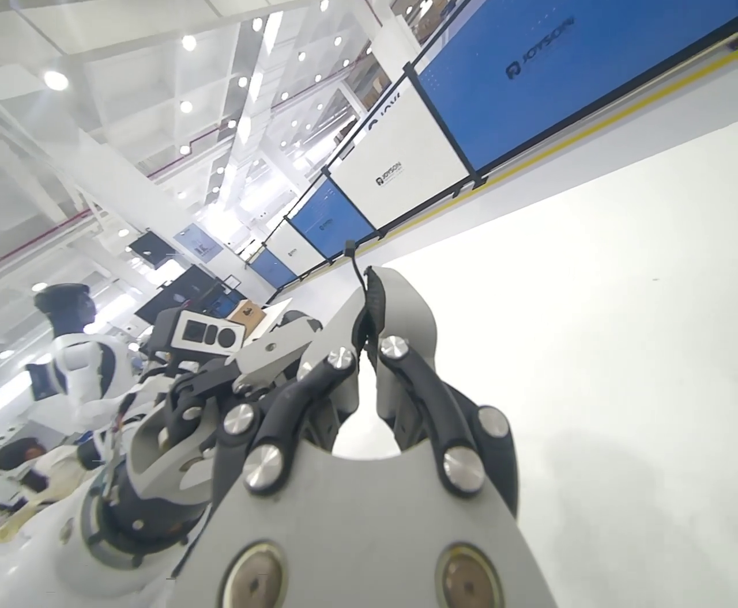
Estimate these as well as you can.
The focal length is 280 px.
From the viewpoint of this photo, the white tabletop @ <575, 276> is 0.29 metres away.
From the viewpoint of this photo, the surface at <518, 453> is 0.21 metres away.
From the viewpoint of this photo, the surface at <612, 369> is 0.21 metres away.
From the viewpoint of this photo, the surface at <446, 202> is 2.44 metres away.
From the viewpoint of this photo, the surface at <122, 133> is 4.81 metres away.
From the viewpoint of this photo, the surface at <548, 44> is 1.54 metres away.
